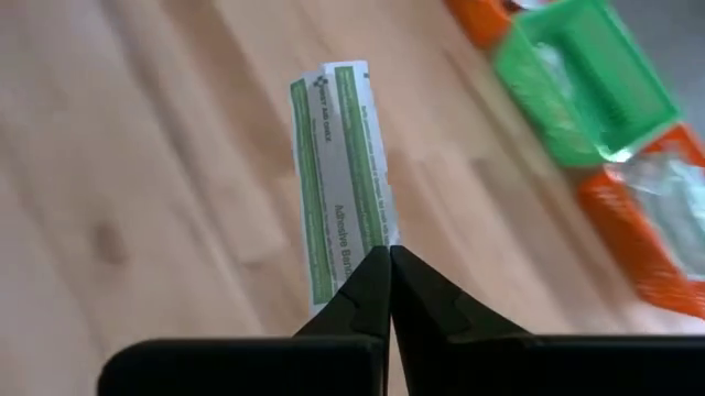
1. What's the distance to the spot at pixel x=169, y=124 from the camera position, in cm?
27.6 centimeters.
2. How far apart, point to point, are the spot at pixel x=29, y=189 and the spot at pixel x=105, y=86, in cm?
9.1 centimeters.
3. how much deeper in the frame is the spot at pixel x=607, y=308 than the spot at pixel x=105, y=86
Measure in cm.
5.1 centimeters.
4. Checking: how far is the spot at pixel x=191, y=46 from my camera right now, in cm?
29.6 centimeters.
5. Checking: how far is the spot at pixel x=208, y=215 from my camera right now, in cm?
26.5 centimeters.
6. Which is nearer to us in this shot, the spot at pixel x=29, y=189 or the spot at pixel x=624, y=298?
The spot at pixel x=29, y=189.
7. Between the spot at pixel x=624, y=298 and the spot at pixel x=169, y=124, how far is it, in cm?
42.5 centimeters.
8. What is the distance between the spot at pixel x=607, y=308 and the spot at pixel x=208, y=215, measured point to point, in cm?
35.4 centimeters.
